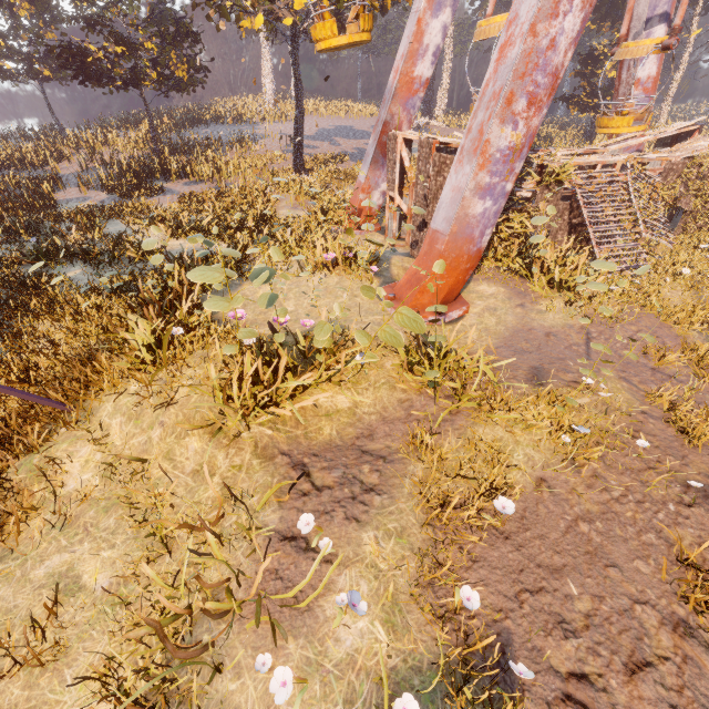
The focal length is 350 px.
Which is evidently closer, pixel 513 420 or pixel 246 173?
pixel 513 420

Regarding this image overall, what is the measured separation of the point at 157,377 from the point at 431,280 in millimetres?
6968

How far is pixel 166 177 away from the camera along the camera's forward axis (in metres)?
23.1

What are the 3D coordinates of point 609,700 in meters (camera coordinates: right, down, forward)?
(2.50, 3.39, 3.47)

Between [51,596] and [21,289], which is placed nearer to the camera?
[51,596]

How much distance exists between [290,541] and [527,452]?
3.93 meters

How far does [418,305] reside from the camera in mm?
9898

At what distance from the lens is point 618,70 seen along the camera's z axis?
16.3m

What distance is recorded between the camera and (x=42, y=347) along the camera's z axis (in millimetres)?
9195

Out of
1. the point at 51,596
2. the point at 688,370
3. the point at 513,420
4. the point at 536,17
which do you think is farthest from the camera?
the point at 688,370

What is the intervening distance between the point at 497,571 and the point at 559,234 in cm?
1265

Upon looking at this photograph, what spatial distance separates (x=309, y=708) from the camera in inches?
129

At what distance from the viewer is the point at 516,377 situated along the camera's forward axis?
7188mm

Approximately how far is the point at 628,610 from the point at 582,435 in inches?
97.6

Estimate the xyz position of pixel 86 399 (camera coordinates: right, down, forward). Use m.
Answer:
(-5.40, 0.91, 7.16)

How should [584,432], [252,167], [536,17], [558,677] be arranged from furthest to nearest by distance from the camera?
[252,167] → [536,17] → [584,432] → [558,677]

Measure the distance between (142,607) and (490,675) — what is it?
12.8 feet

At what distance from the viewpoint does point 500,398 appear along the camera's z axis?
261 inches

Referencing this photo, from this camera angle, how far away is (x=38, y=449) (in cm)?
596

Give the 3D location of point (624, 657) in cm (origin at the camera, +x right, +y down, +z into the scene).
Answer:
(285, 320, 375)

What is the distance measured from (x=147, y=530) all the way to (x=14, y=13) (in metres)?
39.0

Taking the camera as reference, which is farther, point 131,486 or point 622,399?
point 622,399

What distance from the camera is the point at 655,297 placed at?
10.1m
